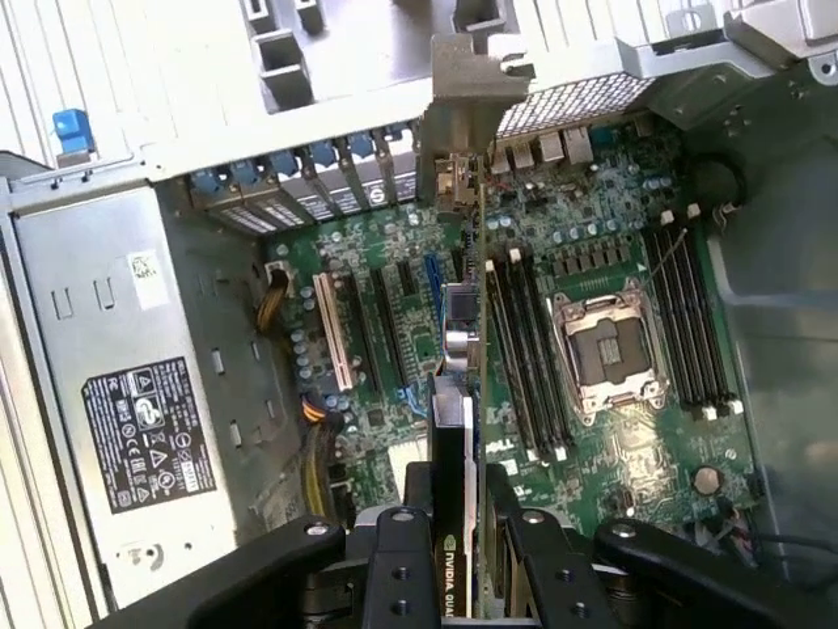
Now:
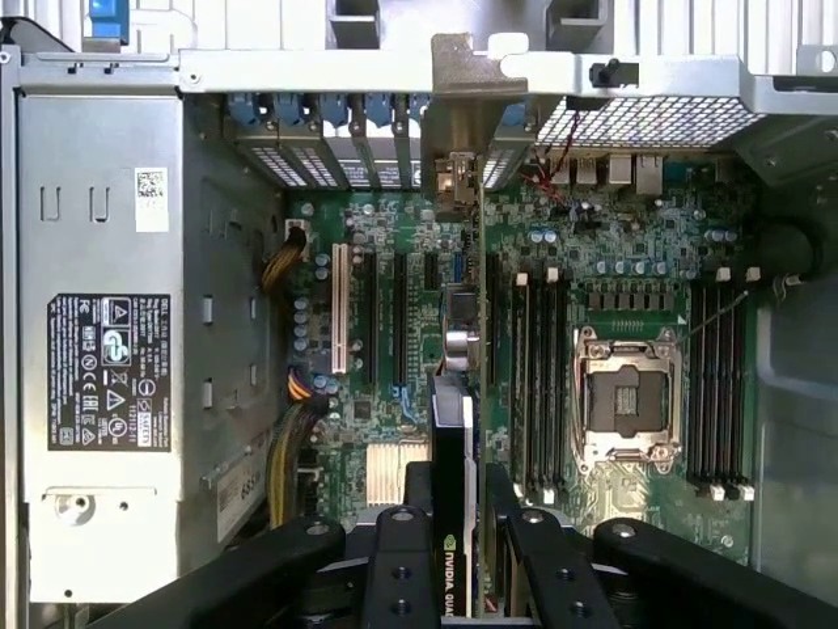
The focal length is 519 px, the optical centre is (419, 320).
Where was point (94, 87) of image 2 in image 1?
[77, 195]
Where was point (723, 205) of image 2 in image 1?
[652, 155]
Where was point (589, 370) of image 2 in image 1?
[570, 331]
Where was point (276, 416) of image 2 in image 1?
[300, 440]
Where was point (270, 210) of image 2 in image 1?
[249, 259]
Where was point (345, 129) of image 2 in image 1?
[298, 175]
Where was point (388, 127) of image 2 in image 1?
[335, 165]
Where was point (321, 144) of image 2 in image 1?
[280, 193]
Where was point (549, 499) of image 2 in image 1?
[562, 457]
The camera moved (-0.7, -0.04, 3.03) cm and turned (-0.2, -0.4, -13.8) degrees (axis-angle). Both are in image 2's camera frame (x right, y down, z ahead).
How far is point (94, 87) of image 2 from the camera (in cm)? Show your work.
Match in image 1: (77, 195)
Lens distortion: small
Corrected for the turn = (77, 195) rotated by (0.2, 0.4, 13.8) degrees = (121, 116)
Disparity in y = 116 − 87 = 29 px
Pixels from centre = 116 − 320 = -204 px
Depth = (focal length × move down − pixels from centre × move ahead) / disparity = (519 × (-0.04) − (-204) × 3.03) / 29 = (-20.76 − (-618.12)) / 29 = 597.36 / 29 = 20.6 cm
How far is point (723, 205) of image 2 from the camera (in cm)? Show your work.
Match in image 1: (652, 155)
Lens distortion: small
Corrected for the turn = (652, 155) rotated by (0.2, 0.4, 13.8) degrees = (690, 214)
Disparity in x = 690 − 723 = -33 px
Pixels from centre = 690 − 419 = 271 px
Depth = (focal length × move right − pixels from centre × move ahead) / disparity = (519 × (-0.7) − 271 × 3.03) / (-33) = (-363.3 − 821.13) / (-33) = -1184.43 / (-33) = 35.9 cm
